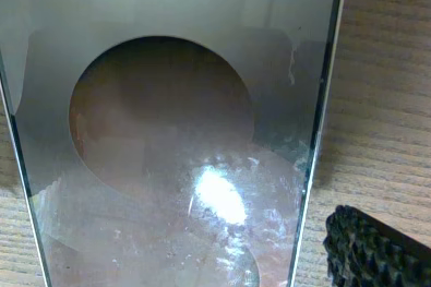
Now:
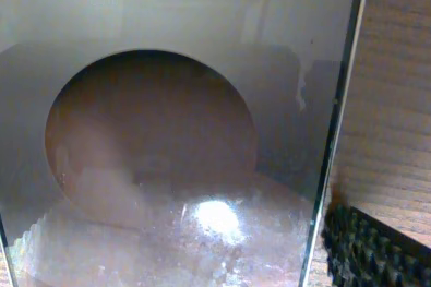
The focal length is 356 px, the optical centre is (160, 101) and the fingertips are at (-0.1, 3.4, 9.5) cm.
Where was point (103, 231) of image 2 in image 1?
[116, 199]
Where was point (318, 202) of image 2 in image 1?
[308, 171]
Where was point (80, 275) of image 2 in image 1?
[97, 238]
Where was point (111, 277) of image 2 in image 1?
[126, 241]
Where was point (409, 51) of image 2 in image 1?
[390, 37]
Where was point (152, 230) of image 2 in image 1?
[163, 197]
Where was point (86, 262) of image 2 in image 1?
[104, 225]
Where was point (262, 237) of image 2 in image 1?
[260, 203]
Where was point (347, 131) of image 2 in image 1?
[332, 107]
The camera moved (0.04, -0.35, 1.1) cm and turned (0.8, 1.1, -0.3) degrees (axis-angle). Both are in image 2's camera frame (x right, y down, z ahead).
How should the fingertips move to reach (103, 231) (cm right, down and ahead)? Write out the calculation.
In image 1: (116, 199)
Lens distortion: small
Corrected for the turn = (116, 199) rotated by (-0.8, -1.1, 0.3) degrees = (108, 204)
Shift in y = 204 - 231 = -27 px
Pixels from centre = 204 - 101 = 103 px
Depth = (focal length · move down - pixels from centre · move ahead) / shift = (356 · (-0.35) - 103 · 1.1) / (-27) = (-124.6 - 113.3) / (-27) = -237.9 / (-27) = 8.8 cm
Right of the camera = (x - centre x) · depth / focal length = (103 - 160) · 8.8 / 356 = -1.4 cm
Down from the camera = (y - centre y) · depth / focal length = (231 - 101) · 8.8 / 356 = 3.2 cm
Offset = (right, down, depth) - fingertips = (-1.4, 3.2, 8.8) - (-0.1, 3.4, 9.5) = (-1.3, -0.2, -0.7) cm
Between the fingers? yes
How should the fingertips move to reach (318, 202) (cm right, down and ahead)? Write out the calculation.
In image 1: (308, 171)
Lens distortion: small
Corrected for the turn = (308, 171) rotated by (-0.8, -1.1, 0.3) degrees = (300, 176)
Shift in y = 176 - 202 = -26 px
Pixels from centre = 176 - 101 = 75 px
Depth = (focal length · move down - pixels from centre · move ahead) / shift = (356 · (-0.35) - 75 · 1.1) / (-26) = (-124.6 - 82.5) / (-26) = -207.1 / (-26) = 8.0 cm
Right of the camera = (x - centre x) · depth / focal length = (318 - 160) · 8.0 / 356 = 3.6 cm
Down from the camera = (y - centre y) · depth / focal length = (202 - 101) · 8.0 / 356 = 2.3 cm
Offset = (right, down, depth) - fingertips = (3.6, 2.3, 8.0) - (-0.1, 3.4, 9.5) = (3.7, -1.1, -1.5) cm
Between the fingers? maybe
